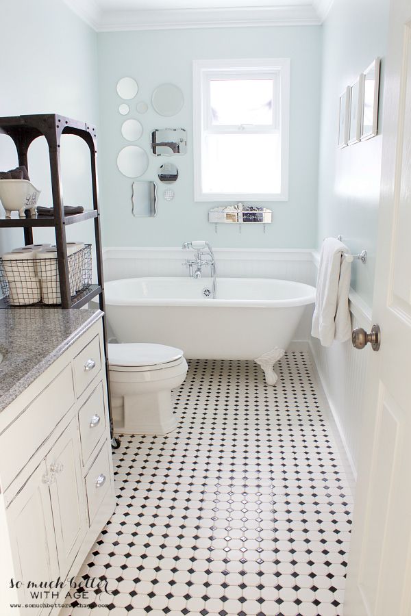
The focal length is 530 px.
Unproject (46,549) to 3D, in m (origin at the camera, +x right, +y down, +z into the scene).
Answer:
(-0.46, 0.71, 1.55)

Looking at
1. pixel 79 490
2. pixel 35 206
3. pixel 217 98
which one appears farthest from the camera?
pixel 217 98

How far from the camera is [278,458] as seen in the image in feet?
9.28

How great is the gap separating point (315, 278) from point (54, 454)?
10.1ft

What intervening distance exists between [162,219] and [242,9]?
1670 millimetres

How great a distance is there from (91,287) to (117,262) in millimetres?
1985

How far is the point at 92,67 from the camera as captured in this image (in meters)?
4.04

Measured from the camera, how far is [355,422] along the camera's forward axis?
256 cm

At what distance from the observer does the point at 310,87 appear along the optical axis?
4.08m

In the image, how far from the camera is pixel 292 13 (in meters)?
3.92

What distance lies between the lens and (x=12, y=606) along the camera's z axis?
1.29 m

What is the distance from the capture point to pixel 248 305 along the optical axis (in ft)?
11.5

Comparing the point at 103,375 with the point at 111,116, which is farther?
the point at 111,116

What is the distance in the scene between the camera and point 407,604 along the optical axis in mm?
1182

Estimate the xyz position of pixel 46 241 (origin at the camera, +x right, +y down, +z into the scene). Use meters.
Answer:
(-0.93, -0.39, 3.12)

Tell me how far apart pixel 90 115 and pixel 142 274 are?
1.33 meters

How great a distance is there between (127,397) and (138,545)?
103 cm

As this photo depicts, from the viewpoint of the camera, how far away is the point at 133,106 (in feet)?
13.9

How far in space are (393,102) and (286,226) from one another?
3.08 metres

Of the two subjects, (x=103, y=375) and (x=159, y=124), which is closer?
(x=103, y=375)

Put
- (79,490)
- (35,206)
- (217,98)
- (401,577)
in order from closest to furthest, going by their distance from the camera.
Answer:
(401,577)
(79,490)
(35,206)
(217,98)

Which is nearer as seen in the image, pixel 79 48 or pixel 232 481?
pixel 232 481

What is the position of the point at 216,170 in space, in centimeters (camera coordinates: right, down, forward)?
(9, -115, 441)
